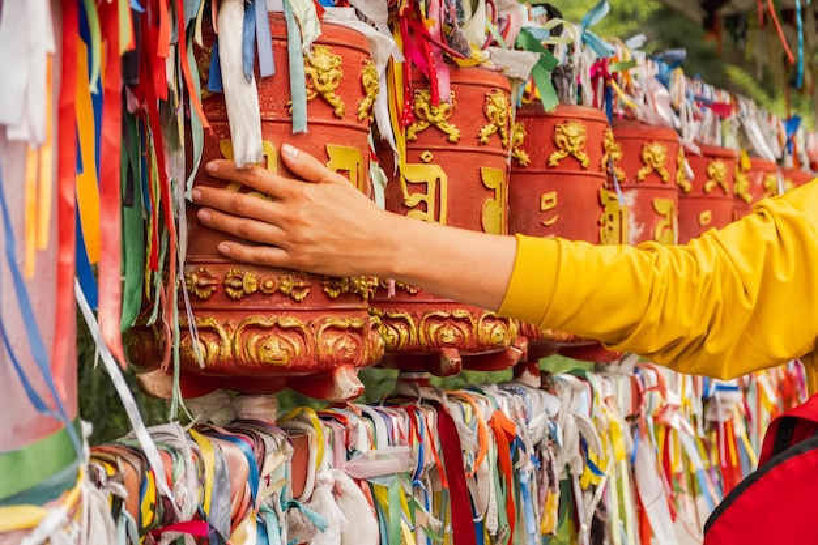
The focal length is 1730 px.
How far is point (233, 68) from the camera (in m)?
1.667
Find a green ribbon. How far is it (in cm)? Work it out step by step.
Position in the image: (541, 68)
Edge pixels: (525, 29), (554, 107)
Apparent size = sqrt((554 - 525)^2 + (107 - 29)^2) = 83 px
Real size ≈ 10.7 cm
Depth = focal length * real size / apparent size = 1730 * 10.7 / 83 = 223.0 cm
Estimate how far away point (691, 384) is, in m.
2.926
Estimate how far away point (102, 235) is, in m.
1.518
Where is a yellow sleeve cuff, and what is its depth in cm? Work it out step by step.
Position in the image: (532, 280)
Edge pixels: (522, 320), (541, 238)
Apparent size = sqrt((541 - 522)^2 + (320 - 238)^2) = 84 px
Real size ≈ 8.6 cm
Depth = focal length * real size / apparent size = 1730 * 8.6 / 84 = 177.1 cm
